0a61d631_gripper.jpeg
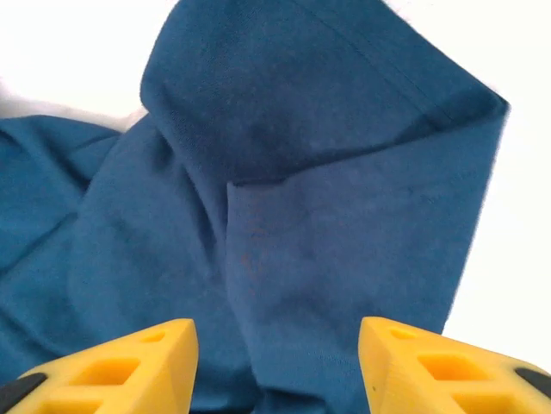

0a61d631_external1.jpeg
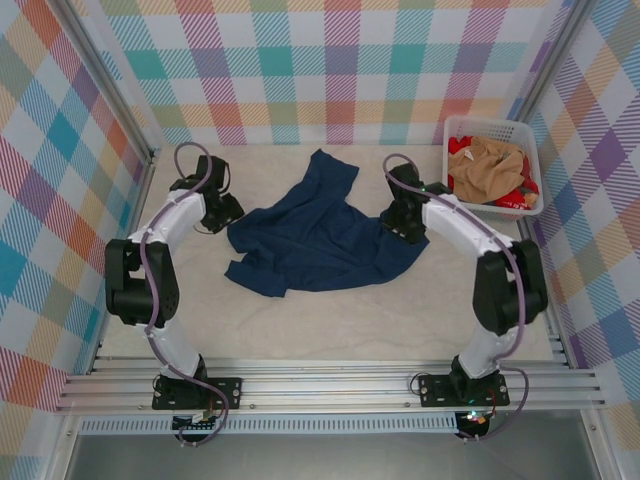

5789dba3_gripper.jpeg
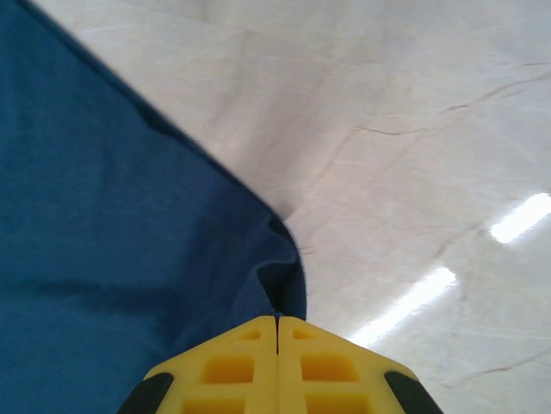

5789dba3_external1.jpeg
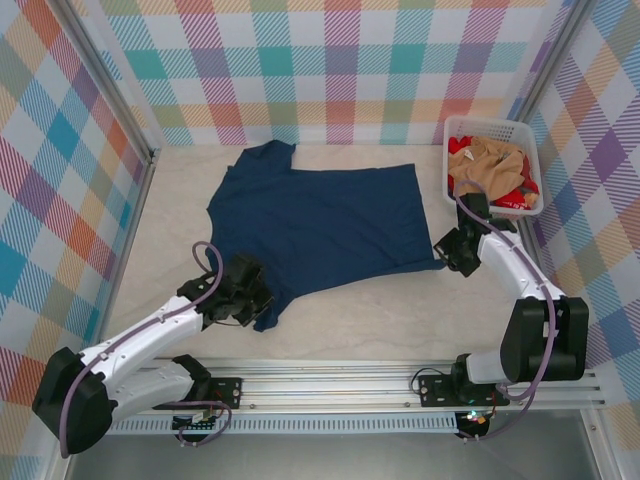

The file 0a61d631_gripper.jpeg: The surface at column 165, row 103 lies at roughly 16.2cm from the camera.
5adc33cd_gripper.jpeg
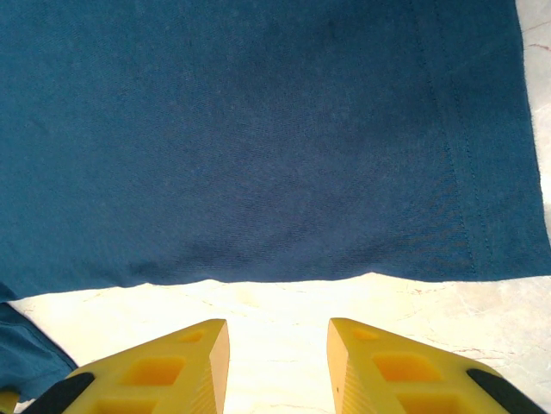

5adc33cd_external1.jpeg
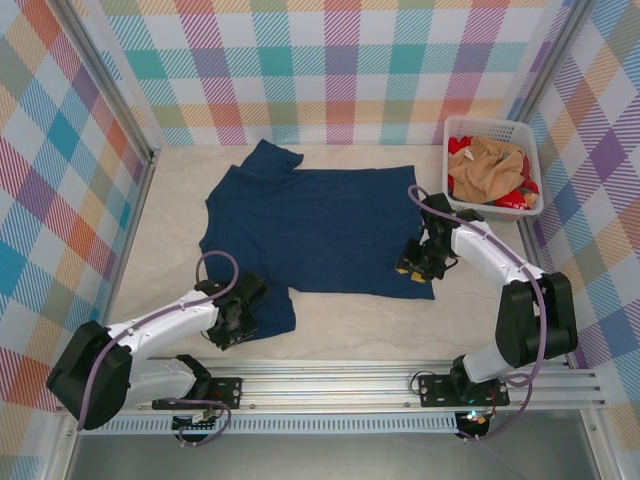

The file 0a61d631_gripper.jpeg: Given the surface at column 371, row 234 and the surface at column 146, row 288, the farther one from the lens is the surface at column 146, row 288.
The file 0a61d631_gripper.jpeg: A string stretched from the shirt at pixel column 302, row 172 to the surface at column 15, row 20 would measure 18.3cm.
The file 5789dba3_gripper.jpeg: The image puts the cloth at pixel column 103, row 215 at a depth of 19.9cm.
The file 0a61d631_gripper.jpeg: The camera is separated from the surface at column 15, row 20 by 18.9cm.
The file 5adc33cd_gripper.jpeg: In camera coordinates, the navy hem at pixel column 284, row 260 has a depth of 17.5cm.
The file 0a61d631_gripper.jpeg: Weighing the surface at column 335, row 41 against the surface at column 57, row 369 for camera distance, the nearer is the surface at column 57, row 369.
